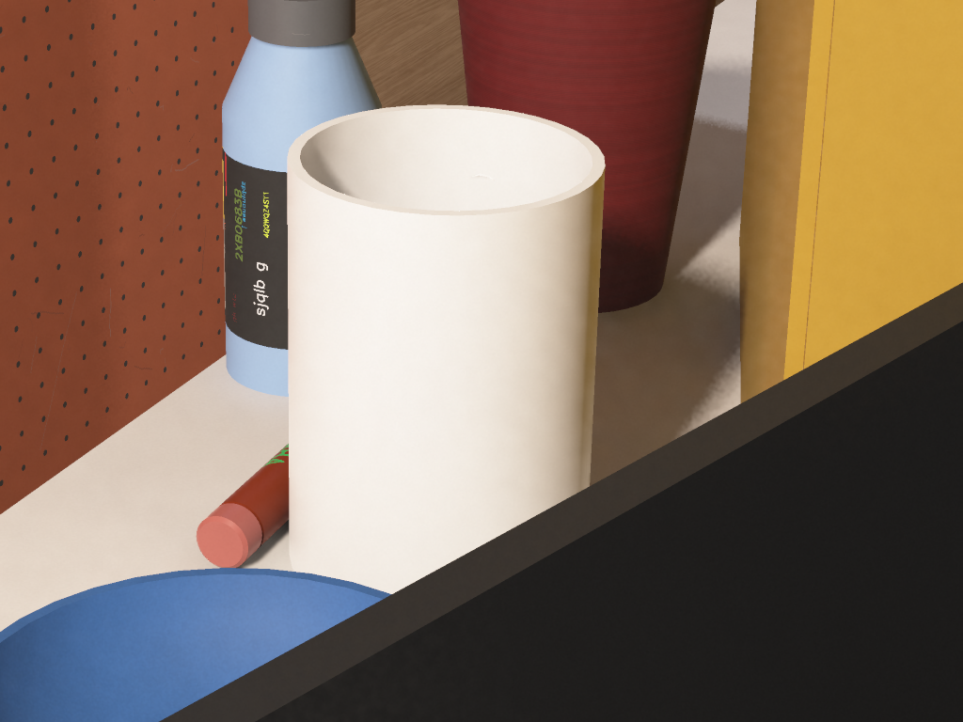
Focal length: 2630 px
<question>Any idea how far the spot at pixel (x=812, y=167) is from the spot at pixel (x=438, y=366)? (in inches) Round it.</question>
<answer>6 inches</answer>
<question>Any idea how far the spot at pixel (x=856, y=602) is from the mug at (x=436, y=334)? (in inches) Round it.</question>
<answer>9 inches</answer>
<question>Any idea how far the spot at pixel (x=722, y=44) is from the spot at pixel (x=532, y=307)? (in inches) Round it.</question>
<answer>19 inches</answer>
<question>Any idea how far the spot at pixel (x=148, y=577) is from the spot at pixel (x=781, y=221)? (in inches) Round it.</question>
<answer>7 inches</answer>
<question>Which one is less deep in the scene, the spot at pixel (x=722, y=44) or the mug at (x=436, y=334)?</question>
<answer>the mug at (x=436, y=334)</answer>
